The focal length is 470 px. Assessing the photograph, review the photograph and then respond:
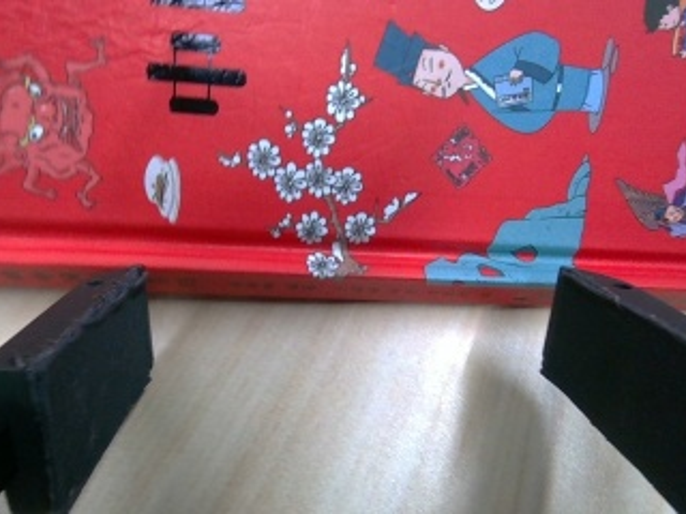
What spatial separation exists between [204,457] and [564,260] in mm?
86

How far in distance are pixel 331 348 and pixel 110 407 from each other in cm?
4.9

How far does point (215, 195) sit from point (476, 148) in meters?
0.055

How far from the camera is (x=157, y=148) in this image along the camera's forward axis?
3.61 inches

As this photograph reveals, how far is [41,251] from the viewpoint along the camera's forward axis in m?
0.089

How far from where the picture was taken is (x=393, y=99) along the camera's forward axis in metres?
0.095

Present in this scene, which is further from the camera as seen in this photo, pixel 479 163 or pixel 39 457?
pixel 479 163

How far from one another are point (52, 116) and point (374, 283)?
7.3cm

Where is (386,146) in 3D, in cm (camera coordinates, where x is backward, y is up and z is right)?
(-9.7, 2.3, 0.9)

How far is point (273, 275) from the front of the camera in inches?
3.69

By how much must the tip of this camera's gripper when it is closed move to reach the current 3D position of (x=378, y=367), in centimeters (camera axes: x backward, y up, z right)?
(1.0, -1.7, 0.7)

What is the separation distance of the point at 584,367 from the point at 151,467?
0.268 feet

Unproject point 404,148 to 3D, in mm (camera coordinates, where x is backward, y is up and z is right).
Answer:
(-97, 22, 12)

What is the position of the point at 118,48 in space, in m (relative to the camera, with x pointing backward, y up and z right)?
(-0.088, 0.041, -0.044)

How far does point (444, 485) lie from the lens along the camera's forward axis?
0.094 metres

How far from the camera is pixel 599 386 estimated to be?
0.263ft

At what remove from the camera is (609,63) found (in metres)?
0.100

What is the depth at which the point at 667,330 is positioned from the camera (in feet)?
0.225

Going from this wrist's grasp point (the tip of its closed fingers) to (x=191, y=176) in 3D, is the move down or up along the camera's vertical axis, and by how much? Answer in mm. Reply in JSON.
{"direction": "up", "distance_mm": 24}

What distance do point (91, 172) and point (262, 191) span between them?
0.035 metres

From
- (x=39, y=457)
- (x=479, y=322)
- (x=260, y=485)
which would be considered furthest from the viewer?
(x=479, y=322)

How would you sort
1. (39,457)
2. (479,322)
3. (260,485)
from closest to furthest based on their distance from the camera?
(39,457) → (260,485) → (479,322)

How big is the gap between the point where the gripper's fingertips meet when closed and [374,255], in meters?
0.018

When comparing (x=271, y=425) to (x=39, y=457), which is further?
(x=271, y=425)

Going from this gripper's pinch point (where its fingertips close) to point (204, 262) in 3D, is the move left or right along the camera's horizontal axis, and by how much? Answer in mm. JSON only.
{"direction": "left", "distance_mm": 29}

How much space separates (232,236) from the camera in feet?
0.315
